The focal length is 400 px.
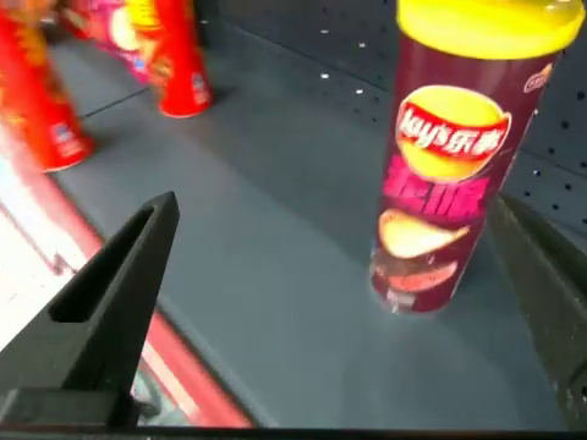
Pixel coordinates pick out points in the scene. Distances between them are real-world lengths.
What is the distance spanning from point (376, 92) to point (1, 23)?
1.076 ft

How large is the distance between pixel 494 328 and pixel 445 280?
0.198 feet

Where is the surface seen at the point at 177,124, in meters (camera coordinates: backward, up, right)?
(-0.460, 0.110, -0.132)

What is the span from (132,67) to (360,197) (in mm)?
385

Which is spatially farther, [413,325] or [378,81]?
[378,81]

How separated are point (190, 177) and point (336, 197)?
5.73 inches

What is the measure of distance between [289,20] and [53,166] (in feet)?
0.972

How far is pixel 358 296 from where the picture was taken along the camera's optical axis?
0.972 feet

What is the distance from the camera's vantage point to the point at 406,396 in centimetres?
24.6

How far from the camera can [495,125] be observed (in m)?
0.154

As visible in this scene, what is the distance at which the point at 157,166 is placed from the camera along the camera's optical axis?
0.409m

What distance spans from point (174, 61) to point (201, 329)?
0.919ft

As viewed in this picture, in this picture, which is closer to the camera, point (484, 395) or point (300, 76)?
point (484, 395)

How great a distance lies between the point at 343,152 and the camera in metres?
0.412

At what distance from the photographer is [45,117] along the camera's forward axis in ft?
1.234

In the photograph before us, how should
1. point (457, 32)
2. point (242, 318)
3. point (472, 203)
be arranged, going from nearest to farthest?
point (457, 32) < point (472, 203) < point (242, 318)

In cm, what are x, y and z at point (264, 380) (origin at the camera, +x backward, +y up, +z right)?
(-25.5, -10.3, -1.8)

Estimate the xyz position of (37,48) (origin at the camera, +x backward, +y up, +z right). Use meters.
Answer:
(-0.353, 0.151, -0.224)

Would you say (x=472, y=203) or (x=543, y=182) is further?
(x=543, y=182)

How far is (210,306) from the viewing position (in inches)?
11.61

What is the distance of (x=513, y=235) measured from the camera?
0.109 meters

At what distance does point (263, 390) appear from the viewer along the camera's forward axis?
0.251 metres

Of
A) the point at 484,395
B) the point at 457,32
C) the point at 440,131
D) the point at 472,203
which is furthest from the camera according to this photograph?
the point at 484,395
